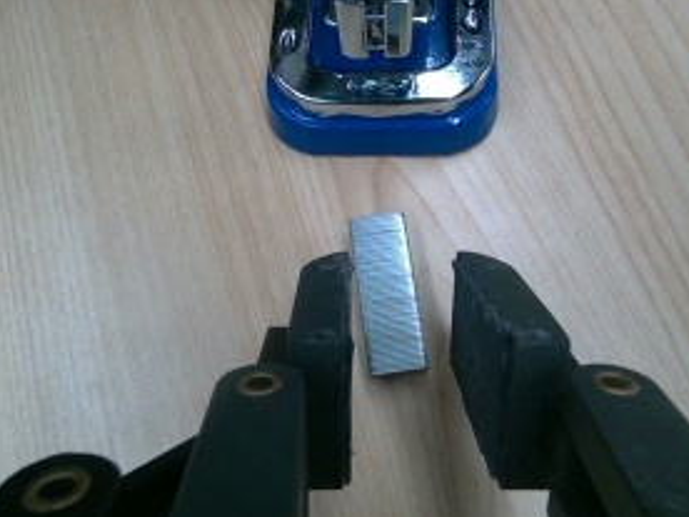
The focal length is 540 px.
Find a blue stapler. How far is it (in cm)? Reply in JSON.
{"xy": [383, 78], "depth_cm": 12.5}
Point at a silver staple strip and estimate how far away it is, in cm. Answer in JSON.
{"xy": [393, 330], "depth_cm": 11.5}
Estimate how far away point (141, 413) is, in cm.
12.1
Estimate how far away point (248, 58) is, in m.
0.15
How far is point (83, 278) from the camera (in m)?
0.13
